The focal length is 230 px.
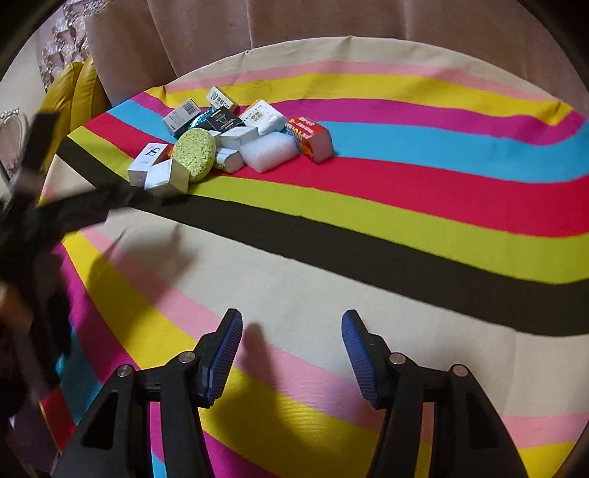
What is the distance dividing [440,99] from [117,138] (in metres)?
0.567

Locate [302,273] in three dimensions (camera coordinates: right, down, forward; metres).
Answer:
(0.004, 0.017, 0.165)

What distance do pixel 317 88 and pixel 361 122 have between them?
9.1cm

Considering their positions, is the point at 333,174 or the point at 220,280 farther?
the point at 333,174

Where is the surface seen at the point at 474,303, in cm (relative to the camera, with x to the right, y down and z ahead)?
(12.5, 3.8, 12.2)

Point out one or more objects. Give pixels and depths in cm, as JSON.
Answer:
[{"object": "striped cloth", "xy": [405, 205], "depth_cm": 18.8}]

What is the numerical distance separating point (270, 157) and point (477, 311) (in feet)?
0.833

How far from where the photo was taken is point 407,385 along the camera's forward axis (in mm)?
61

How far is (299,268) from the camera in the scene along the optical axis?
0.550 ft

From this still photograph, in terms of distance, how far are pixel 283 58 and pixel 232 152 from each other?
19.3 cm

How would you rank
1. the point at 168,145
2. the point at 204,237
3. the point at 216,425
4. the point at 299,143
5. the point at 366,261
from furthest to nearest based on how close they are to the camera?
the point at 168,145 > the point at 299,143 > the point at 204,237 > the point at 366,261 > the point at 216,425

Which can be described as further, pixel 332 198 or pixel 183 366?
pixel 332 198

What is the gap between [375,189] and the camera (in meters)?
0.207

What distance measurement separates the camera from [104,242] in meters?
0.235

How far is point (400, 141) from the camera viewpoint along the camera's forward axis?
23.1 centimetres

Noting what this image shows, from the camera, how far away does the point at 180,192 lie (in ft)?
0.823

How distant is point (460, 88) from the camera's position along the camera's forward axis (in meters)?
0.187

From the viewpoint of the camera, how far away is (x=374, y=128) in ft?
0.824
